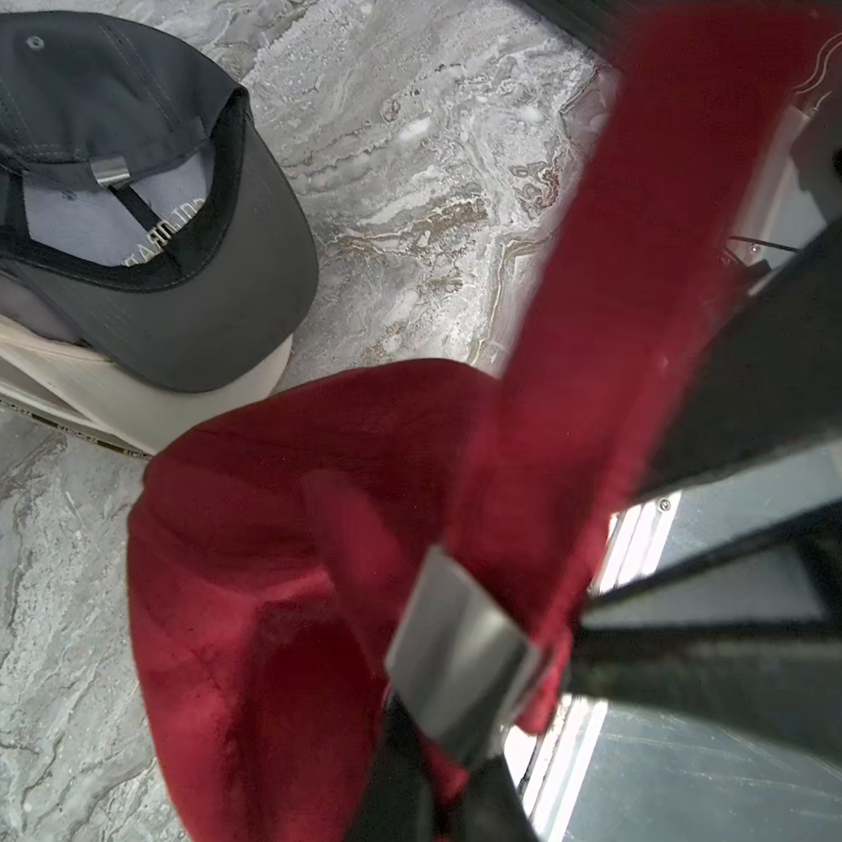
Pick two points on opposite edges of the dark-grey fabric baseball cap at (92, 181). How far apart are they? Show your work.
Actual span ≈ 18.0 cm
Edge pixels: (21, 282), (189, 45)
Apparent span = √((189 - 21)² + (282 - 45)²) = 291 px
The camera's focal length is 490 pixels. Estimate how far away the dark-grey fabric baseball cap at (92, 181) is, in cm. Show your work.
Distance from the camera = focal length × actual span / apparent span = 490 × 18.0 / 291 = 30.3 cm
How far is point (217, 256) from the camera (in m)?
0.339
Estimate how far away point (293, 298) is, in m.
0.359
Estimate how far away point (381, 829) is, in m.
0.058
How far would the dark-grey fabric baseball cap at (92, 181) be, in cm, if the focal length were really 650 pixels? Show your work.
Distance from the camera = focal length × actual span / apparent span = 650 × 18.0 / 291 = 40.2 cm
